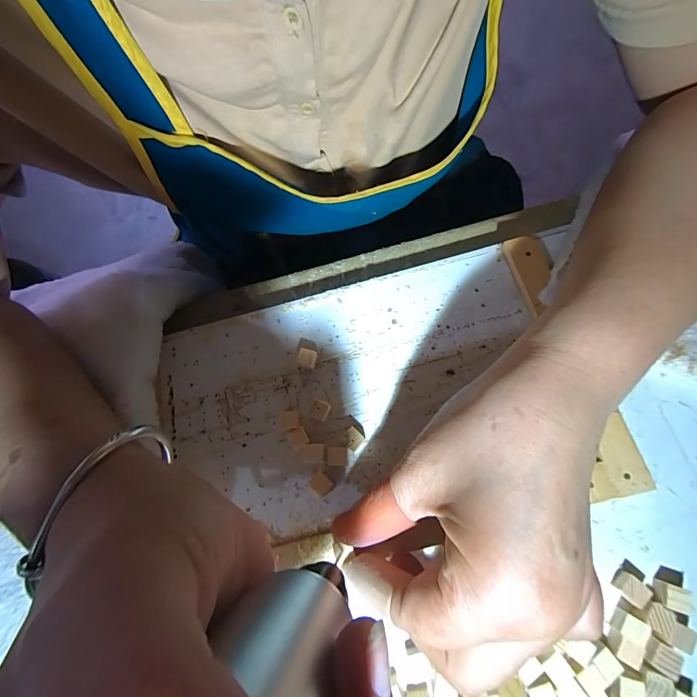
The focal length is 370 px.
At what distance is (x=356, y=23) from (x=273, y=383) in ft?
0.618

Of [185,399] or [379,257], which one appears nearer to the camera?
[185,399]

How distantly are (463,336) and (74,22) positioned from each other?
0.230 metres

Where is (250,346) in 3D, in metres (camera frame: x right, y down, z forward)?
(-0.063, -0.001, 0.235)

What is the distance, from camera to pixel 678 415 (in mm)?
198

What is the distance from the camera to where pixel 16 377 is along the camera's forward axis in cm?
15.6

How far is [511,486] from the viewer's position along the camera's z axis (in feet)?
0.408

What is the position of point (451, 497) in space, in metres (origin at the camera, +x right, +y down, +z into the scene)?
(0.039, 0.056, 0.138)

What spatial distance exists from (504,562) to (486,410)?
0.165ft

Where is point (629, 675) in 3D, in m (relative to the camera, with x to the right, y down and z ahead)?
(0.123, 0.144, 0.161)

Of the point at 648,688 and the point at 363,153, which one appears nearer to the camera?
the point at 648,688

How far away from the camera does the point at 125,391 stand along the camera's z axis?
194 millimetres

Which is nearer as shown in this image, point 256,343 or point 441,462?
point 441,462

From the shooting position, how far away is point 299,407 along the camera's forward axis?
22.1cm

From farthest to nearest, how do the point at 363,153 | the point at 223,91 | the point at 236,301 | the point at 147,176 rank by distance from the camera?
the point at 236,301 > the point at 363,153 > the point at 147,176 > the point at 223,91

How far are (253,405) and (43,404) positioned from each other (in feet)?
0.330

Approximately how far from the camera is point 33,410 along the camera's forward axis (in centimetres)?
14.3

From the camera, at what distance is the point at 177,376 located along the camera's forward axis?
9.28 inches

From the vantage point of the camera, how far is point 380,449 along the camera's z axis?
20.9cm

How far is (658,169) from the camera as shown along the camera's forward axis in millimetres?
170

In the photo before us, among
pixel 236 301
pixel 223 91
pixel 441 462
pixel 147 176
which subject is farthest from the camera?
pixel 236 301

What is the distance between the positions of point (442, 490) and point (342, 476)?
7.7cm

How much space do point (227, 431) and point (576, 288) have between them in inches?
7.83
